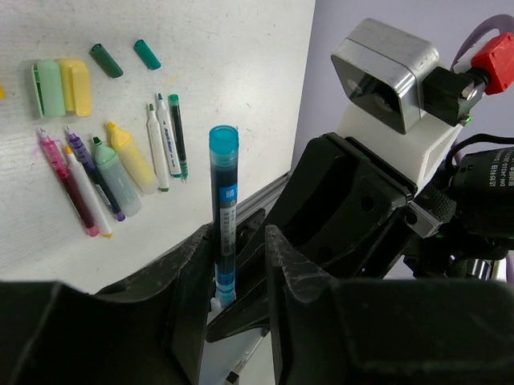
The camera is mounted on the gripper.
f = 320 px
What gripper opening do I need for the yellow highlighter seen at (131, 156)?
2.3 cm
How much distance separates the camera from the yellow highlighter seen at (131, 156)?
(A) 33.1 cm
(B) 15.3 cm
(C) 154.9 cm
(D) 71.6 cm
(A)
